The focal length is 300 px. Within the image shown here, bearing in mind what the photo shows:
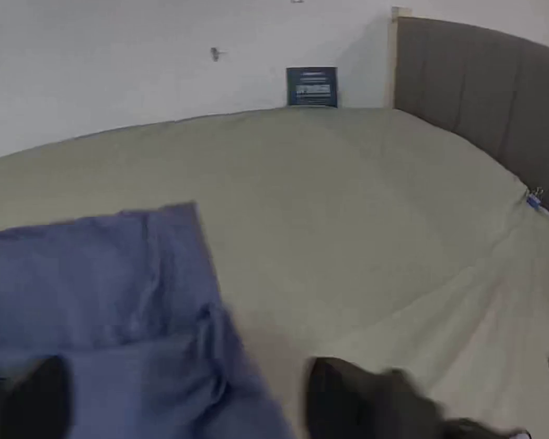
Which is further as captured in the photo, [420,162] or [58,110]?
[58,110]

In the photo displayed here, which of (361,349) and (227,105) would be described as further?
(227,105)

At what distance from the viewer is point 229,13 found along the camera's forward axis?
74.5cm

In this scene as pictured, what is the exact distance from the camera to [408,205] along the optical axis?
1.448ft

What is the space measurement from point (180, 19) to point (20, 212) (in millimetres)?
692

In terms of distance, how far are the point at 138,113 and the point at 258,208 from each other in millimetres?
656

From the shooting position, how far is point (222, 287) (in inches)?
12.35

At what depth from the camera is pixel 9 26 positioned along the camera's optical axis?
1.733 ft

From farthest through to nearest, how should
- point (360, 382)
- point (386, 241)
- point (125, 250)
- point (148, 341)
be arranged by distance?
point (386, 241) > point (125, 250) > point (148, 341) > point (360, 382)

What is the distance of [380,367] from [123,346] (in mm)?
234

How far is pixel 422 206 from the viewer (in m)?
0.437

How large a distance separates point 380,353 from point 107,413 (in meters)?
0.244

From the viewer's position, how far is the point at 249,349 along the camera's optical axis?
25.6cm

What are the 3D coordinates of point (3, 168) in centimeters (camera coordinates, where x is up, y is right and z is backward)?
(16.1, -76.2, -59.5)

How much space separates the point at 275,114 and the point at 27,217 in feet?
2.171

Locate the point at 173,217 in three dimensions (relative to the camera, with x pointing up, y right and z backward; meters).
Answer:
(0.003, -0.122, -0.345)

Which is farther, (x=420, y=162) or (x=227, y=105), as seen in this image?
(x=227, y=105)

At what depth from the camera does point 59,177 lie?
52.2 centimetres

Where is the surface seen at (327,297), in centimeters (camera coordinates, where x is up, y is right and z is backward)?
(-8.1, 5.8, -30.8)

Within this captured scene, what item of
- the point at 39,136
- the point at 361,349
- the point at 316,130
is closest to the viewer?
the point at 361,349

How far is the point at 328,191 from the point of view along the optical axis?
471 millimetres

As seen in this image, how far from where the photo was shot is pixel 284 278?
0.328 m

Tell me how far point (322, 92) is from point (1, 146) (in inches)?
45.96
